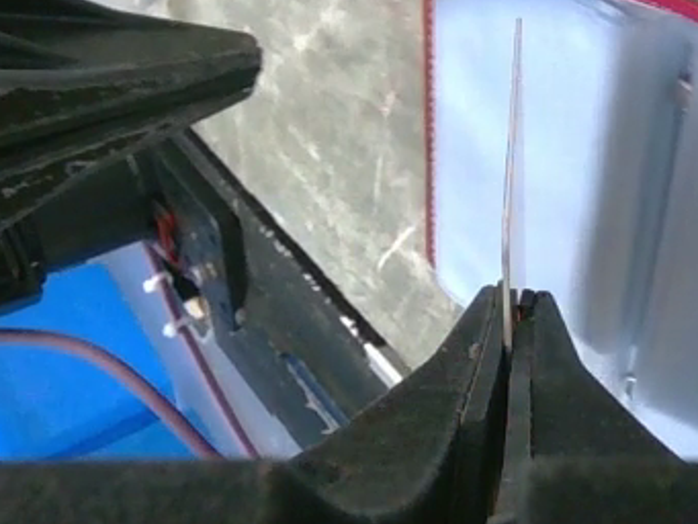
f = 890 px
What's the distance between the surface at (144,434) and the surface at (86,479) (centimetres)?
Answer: 60.7cm
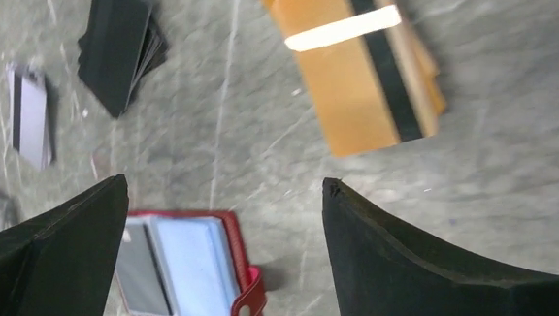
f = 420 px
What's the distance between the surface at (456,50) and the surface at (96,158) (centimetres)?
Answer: 29.3cm
